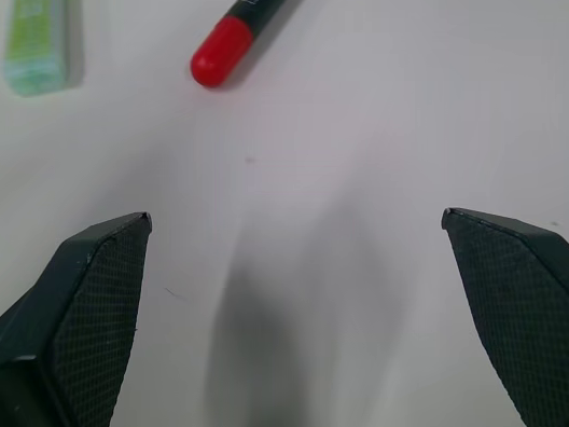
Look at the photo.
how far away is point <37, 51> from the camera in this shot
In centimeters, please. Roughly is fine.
19 centimeters

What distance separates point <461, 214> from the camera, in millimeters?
97 millimeters

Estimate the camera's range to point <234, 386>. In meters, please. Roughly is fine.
0.12 meters

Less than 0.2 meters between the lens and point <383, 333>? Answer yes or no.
yes

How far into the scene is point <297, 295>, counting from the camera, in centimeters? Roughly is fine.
14 centimeters

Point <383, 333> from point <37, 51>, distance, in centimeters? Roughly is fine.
20 centimeters

